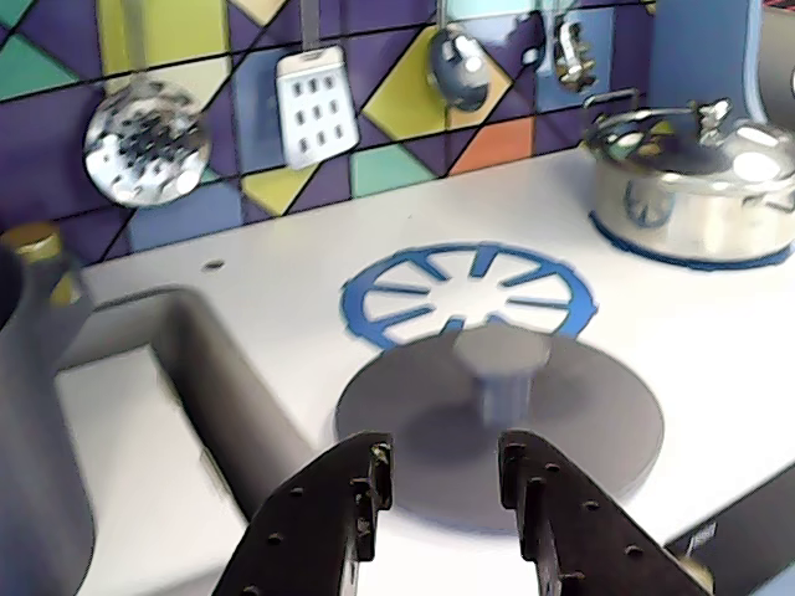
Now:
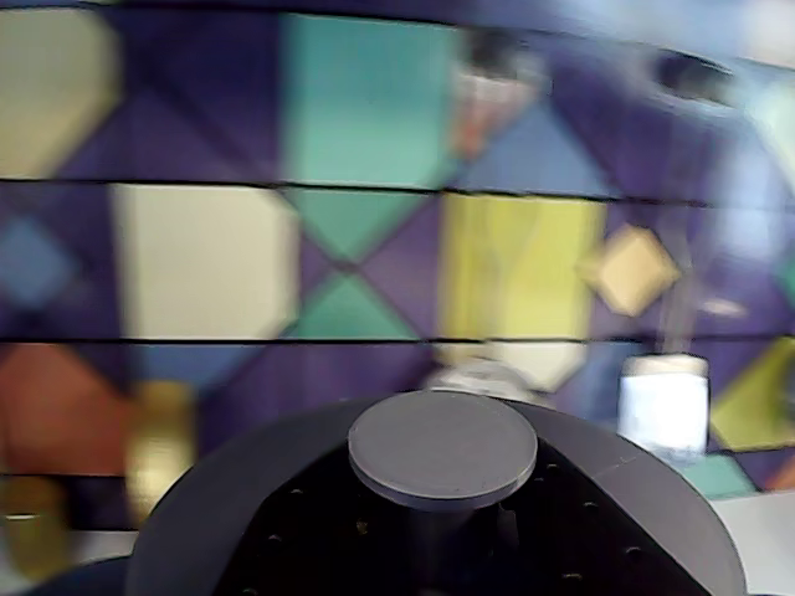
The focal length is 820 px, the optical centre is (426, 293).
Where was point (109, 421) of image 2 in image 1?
out of view
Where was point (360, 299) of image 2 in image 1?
out of view
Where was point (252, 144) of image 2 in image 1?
out of view
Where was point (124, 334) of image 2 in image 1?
out of view
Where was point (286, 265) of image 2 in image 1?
out of view
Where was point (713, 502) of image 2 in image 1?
[395, 188]
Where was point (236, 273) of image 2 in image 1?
out of view
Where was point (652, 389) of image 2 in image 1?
[302, 83]
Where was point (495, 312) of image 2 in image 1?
[140, 37]
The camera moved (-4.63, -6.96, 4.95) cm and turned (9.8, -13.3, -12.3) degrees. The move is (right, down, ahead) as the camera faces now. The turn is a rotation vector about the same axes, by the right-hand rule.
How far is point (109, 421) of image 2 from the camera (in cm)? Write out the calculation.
In image 1: out of view, so can't triangulate
Depth ≈ 29.1 cm
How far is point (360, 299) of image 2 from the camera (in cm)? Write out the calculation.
In image 1: out of view, so can't triangulate
Depth ≈ 29.8 cm
